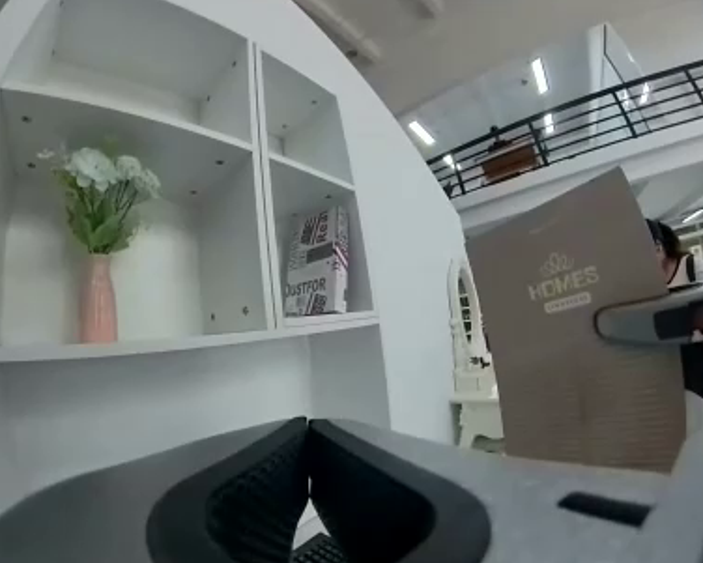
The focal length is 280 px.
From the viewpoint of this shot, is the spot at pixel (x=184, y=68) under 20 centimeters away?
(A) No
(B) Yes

(A) No

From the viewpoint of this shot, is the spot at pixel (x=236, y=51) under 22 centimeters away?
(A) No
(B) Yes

(A) No

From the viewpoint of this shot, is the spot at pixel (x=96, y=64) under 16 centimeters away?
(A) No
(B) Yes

(A) No

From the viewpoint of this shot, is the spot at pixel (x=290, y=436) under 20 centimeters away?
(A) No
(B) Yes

(B) Yes

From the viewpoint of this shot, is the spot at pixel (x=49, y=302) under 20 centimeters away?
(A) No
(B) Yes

(A) No

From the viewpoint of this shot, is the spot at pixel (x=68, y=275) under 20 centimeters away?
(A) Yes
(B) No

(B) No

